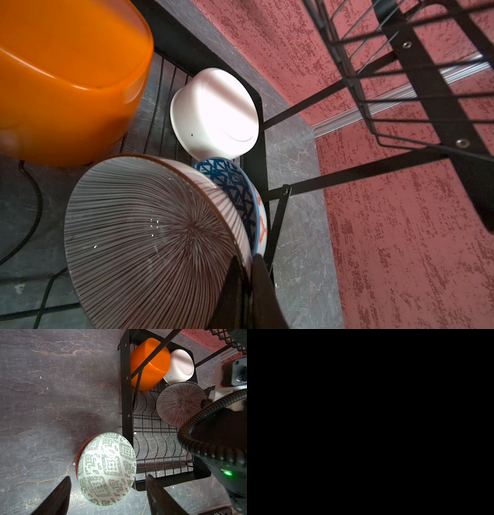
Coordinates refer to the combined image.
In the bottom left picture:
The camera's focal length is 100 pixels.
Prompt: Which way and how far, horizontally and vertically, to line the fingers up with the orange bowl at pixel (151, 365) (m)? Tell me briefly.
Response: The offset is 0.101 m right and 0.086 m up.

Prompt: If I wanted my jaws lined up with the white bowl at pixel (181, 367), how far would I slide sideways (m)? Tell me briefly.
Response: Something like 0.232 m right.

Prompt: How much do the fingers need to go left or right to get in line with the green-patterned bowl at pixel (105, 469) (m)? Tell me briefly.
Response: Roughly 0.005 m left.

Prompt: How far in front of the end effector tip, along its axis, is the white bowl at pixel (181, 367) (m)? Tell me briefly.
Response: 0.306 m forward.

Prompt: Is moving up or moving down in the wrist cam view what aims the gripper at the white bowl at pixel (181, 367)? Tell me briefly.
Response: Up, as the camera sees it.

